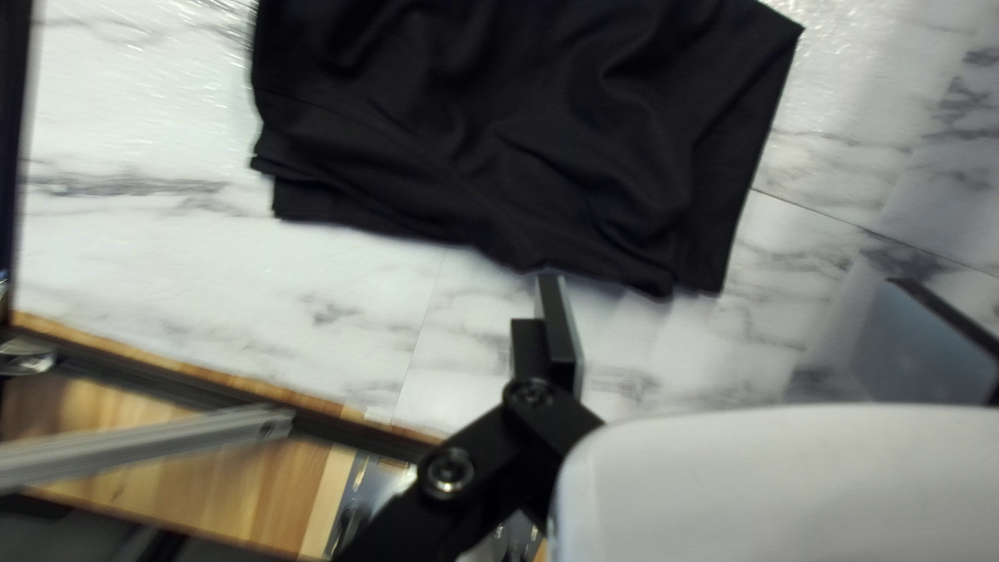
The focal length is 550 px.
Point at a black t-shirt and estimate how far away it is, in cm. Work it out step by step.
Position in the image: (536, 129)
Edges: (255, 148), (761, 148)
Apparent size = 761 - 255 = 506 px
True size: about 36.8 cm
Distance from the camera = focal length * true size / apparent size = 550 * 36.8 / 506 = 40.0 cm
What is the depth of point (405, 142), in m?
0.387
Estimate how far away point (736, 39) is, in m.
0.382
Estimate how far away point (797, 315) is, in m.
0.446
